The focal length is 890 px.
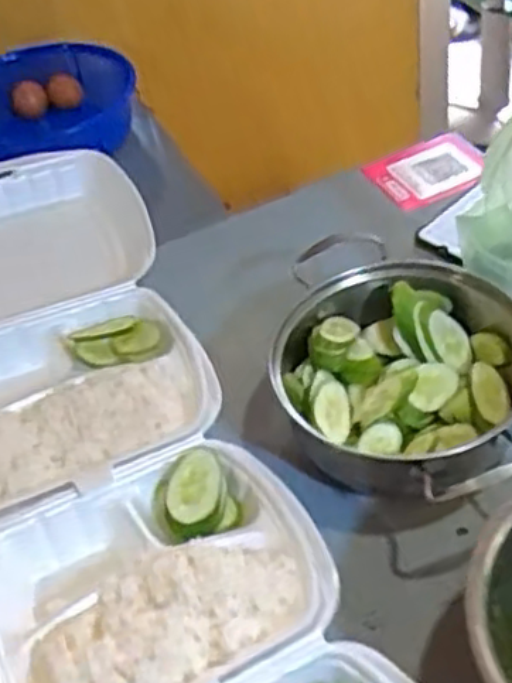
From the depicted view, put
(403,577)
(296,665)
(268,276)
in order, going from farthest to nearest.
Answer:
(268,276), (403,577), (296,665)

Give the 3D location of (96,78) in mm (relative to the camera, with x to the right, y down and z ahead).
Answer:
(-204, -341, 1177)

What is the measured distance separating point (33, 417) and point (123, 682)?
24.5 centimetres

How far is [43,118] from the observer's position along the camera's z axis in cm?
120.0

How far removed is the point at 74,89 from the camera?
1.178 m

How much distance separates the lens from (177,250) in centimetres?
89.5

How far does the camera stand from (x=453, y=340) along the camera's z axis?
28.07 inches

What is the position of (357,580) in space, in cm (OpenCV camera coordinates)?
(7.3, 17.0, 63.3)

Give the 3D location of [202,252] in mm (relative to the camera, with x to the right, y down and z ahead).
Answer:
(-51, -88, 886)

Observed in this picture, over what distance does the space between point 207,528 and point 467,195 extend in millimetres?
452

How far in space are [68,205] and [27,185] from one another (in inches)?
1.70

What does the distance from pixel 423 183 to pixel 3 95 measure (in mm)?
572

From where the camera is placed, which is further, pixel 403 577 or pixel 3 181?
pixel 3 181

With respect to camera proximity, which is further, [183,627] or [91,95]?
[91,95]

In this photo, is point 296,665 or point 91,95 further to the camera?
point 91,95

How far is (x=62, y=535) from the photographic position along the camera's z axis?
65.0 centimetres

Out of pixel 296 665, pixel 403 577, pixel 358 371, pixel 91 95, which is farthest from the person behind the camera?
pixel 91 95

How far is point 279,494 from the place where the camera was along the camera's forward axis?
63.1 cm

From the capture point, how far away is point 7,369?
77.7cm

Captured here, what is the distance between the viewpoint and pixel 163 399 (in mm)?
703

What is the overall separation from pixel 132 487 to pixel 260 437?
109 millimetres

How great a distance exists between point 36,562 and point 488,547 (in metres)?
0.315

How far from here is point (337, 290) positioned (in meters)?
0.731
